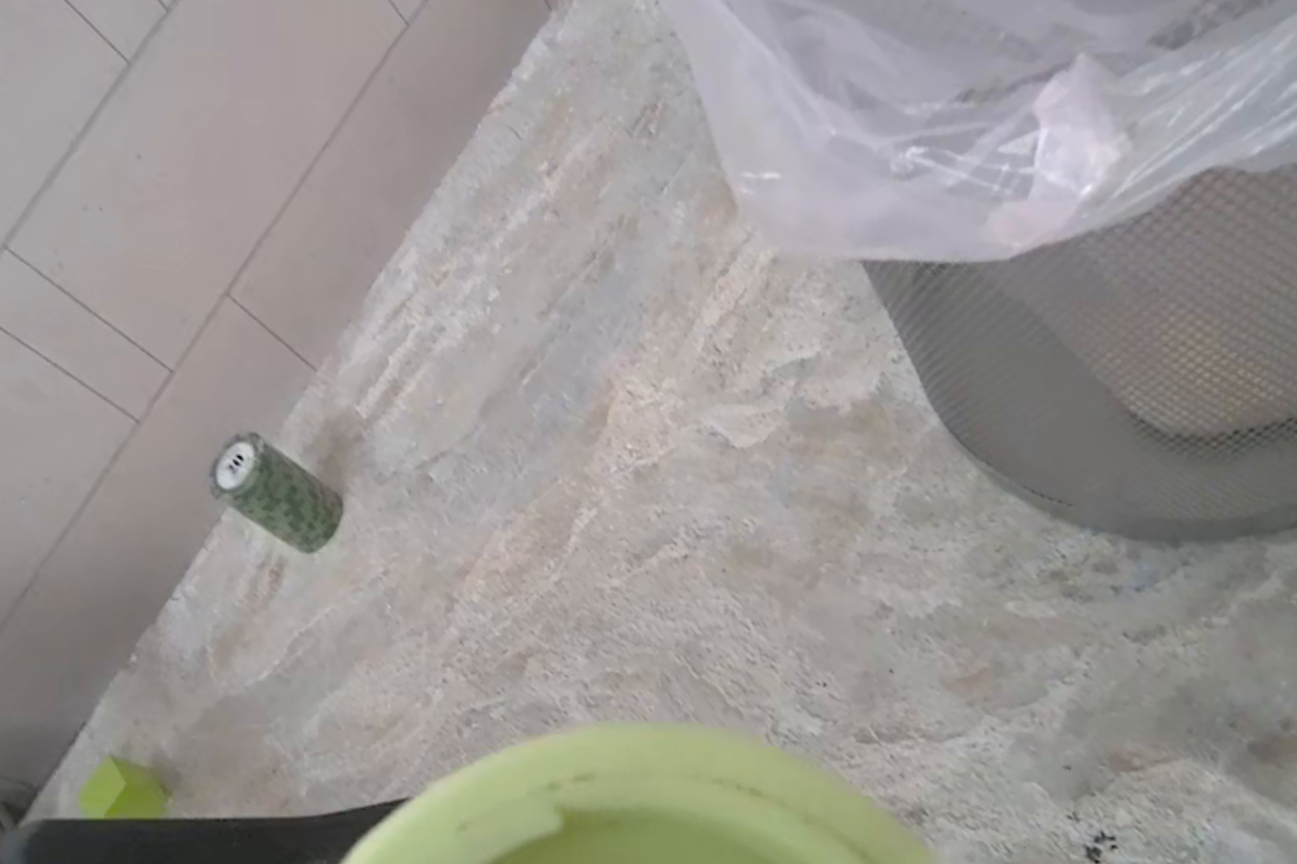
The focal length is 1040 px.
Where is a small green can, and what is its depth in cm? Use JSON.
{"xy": [269, 489], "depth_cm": 57.8}
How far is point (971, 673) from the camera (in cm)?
40.3
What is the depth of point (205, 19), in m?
0.634
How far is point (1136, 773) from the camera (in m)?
0.363
